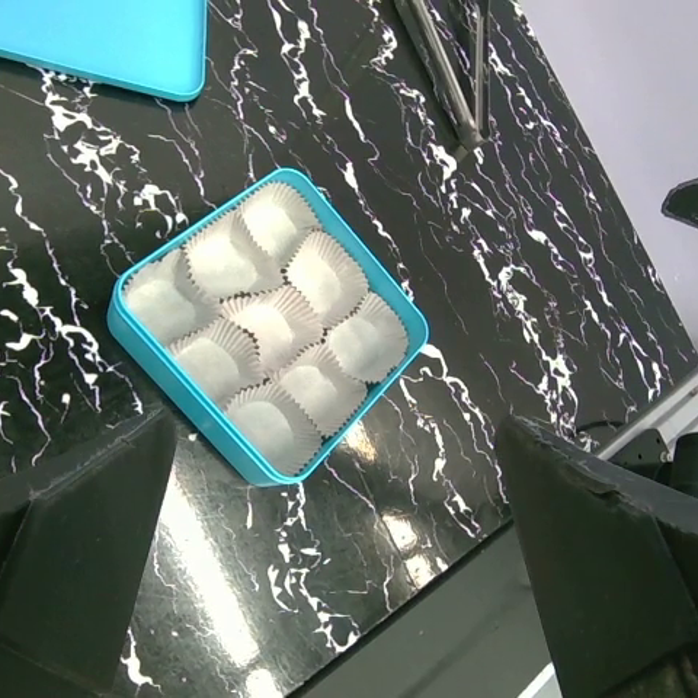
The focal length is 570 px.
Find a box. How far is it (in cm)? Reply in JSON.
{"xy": [188, 400], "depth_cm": 39.0}
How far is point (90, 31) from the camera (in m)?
0.456
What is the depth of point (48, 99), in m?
0.431
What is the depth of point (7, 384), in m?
0.372
